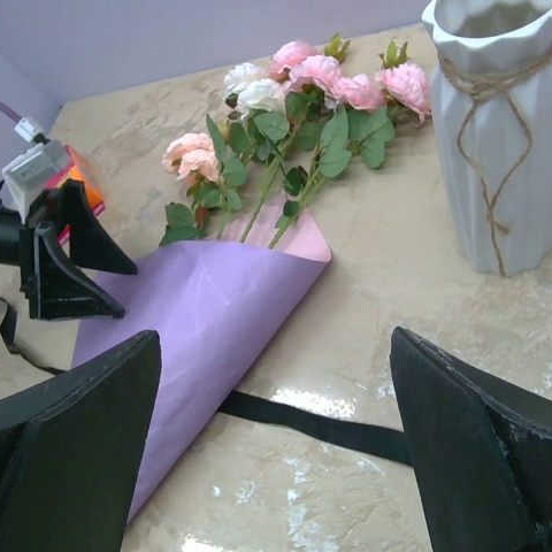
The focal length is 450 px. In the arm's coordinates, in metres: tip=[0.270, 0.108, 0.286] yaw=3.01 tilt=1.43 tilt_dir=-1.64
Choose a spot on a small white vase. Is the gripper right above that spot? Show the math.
Small white vase: pixel (459, 23)
Spot straight below the gripper: (422, 464)
Error right in the picture ≈ 0.093 m
Error up in the picture ≈ 0.192 m
Picture right, in the arm's axes = (cos(yaw), sin(yaw)) = (cos(3.01), sin(3.01)) = (-0.991, 0.131)
Picture up, in the arm's axes = (-sin(yaw), cos(yaw)) = (-0.131, -0.991)
Move = error right × picture right + error up × picture up = 0.093 × (-0.991, 0.131) + 0.192 × (-0.131, -0.991) = (-0.117, -0.178) m
Target = tip + move = (0.270, 0.108) + (-0.117, -0.178) = (0.153, -0.070) m
Length of the move = √((-0.117)² + (-0.178)²) = 0.213 m
Lined up (within 0.02 m)? 0.213 ≥ 0.02, so no
